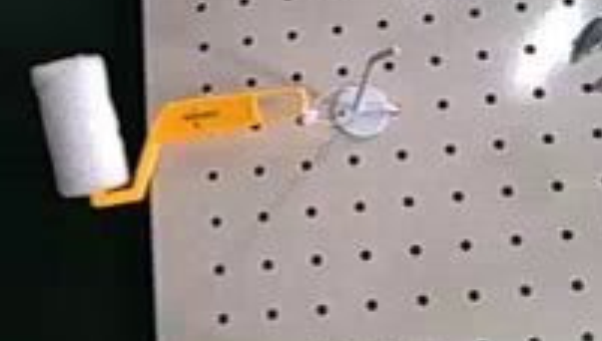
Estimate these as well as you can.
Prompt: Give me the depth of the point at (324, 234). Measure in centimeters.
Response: It's roughly 38.8 centimeters from the lens.

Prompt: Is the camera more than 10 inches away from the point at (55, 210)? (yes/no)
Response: yes

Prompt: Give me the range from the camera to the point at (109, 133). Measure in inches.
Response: It's roughly 14.8 inches from the lens.

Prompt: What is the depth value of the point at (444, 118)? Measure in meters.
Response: It's roughly 0.402 meters from the lens.

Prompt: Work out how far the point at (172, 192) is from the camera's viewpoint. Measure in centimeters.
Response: The point at (172, 192) sits about 39.7 centimeters away.

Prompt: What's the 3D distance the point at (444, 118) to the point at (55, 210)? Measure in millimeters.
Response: About 252 millimeters apart.

